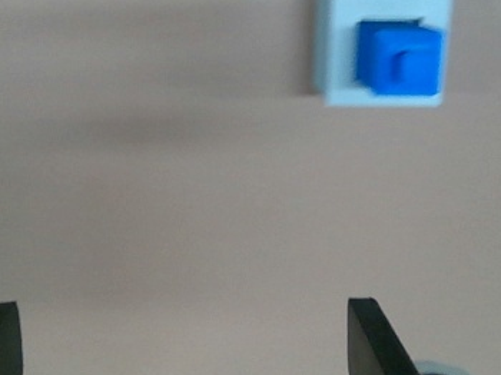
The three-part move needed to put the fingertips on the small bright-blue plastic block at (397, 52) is 13 centimeters to the right, 6 centimeters up and 24 centimeters forward.
